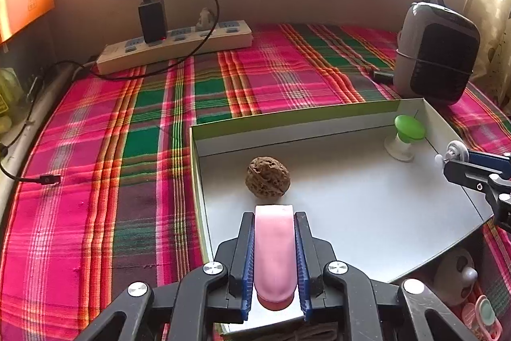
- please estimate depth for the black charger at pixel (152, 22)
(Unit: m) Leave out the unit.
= 0.310
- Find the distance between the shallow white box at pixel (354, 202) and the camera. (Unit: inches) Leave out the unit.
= 7.3
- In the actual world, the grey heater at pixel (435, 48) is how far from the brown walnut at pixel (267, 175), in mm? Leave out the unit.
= 252
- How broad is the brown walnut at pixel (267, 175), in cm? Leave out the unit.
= 3.2
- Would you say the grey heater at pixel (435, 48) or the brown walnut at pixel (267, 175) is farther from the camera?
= grey heater
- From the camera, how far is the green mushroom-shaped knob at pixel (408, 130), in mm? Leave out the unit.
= 202
